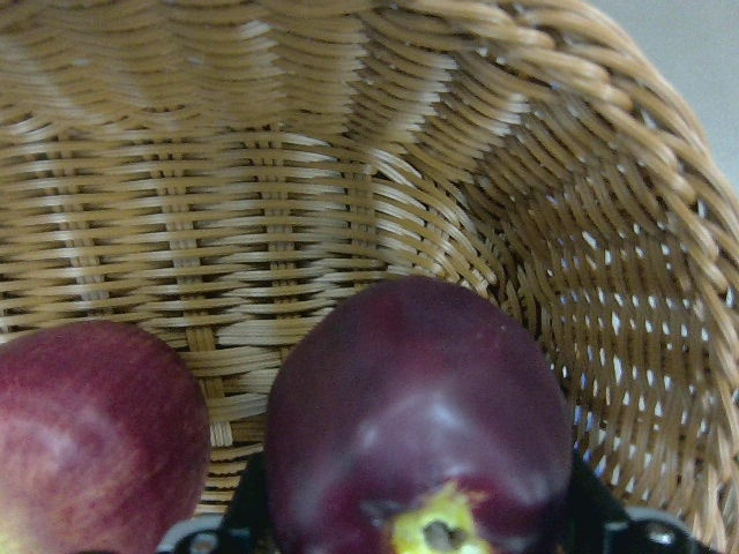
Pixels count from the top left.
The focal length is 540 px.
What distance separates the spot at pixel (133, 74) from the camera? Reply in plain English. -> Along the camera's viewing axis, the spot at pixel (133, 74) is 145 millimeters out.
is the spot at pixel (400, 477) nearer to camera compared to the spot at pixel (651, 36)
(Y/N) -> Y
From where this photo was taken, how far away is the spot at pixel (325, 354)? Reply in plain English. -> The z-distance from the camera to the spot at pixel (325, 354) is 123 millimeters.
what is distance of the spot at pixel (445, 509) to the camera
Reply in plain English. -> The camera sees the spot at pixel (445, 509) at a depth of 104 millimeters.
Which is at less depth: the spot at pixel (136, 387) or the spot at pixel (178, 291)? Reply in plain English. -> Between the spot at pixel (136, 387) and the spot at pixel (178, 291), the one closer to the camera is the spot at pixel (136, 387).
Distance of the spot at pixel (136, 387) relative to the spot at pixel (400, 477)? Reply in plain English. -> As the crow flies, the spot at pixel (400, 477) to the spot at pixel (136, 387) is 74 millimeters.
